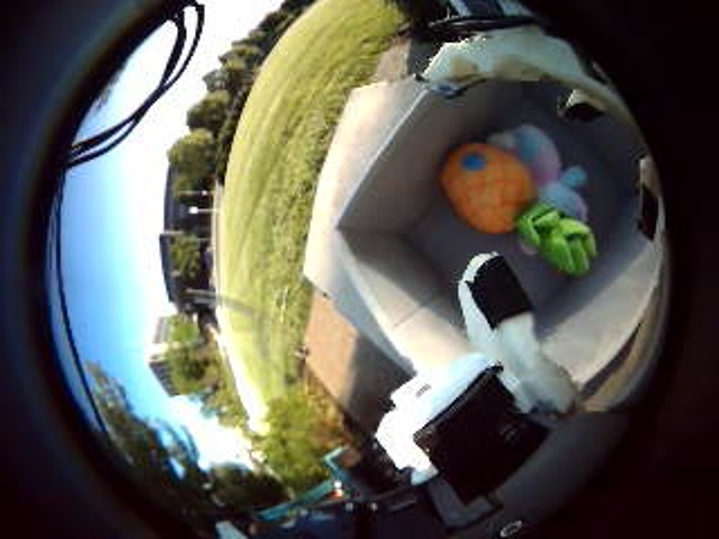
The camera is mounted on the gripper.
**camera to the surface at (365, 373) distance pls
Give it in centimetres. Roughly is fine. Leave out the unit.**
119

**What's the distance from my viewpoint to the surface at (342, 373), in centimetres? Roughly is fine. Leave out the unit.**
138

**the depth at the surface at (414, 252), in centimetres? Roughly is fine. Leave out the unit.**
25

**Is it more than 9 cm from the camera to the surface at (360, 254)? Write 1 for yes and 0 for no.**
1

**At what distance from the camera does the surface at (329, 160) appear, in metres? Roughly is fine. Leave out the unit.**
0.41

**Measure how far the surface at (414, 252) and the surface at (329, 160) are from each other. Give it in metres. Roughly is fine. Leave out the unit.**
0.35

